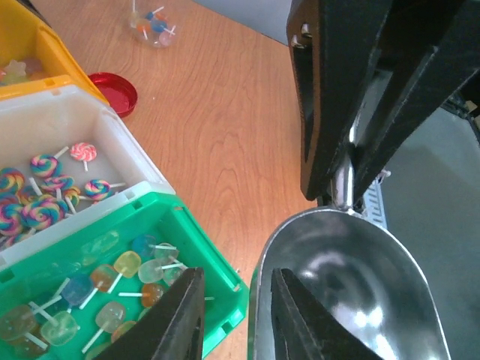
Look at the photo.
**Question:** Hooking the silver metal scoop at (350, 262) and towing it leftward across the picture would take it which way, toward the centre or away from the centre?
**Answer:** toward the centre

**Question:** As a diptych made by cutting this image in two, which panel omits the part of the yellow bin at (25, 37), left or right?
**Answer:** right

